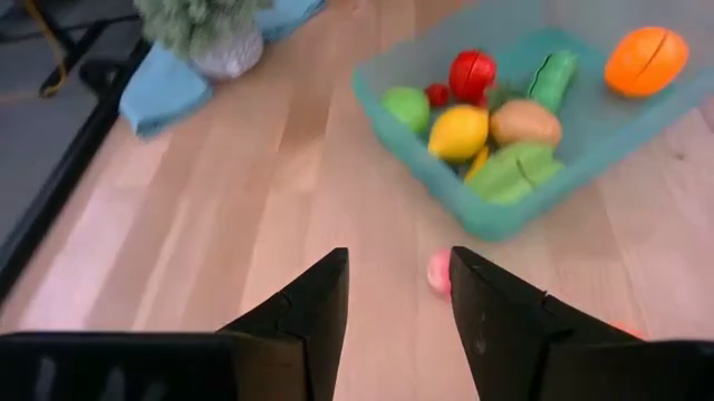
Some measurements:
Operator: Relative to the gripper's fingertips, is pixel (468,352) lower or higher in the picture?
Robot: Pixel (468,352) is lower in the picture.
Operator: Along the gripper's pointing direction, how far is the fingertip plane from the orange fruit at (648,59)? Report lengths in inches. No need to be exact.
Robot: It's 8 in.
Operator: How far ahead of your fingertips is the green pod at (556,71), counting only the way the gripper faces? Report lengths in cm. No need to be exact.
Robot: 25 cm from the fingertips.
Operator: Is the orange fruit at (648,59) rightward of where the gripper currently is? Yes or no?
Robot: yes
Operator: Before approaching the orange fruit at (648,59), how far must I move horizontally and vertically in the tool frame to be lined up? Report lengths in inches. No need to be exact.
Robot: It's 9 in right and 3 in up in the gripper's frame.
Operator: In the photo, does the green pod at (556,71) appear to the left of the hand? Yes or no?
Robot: no
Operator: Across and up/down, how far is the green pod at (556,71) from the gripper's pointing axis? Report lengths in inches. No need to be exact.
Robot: In the gripper's own frame, pointing the fingers straight at the green pod at (556,71) calls for a shift of 7 in right and 2 in up.
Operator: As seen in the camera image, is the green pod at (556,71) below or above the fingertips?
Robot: In the camera image, the green pod at (556,71) is above the fingertips.
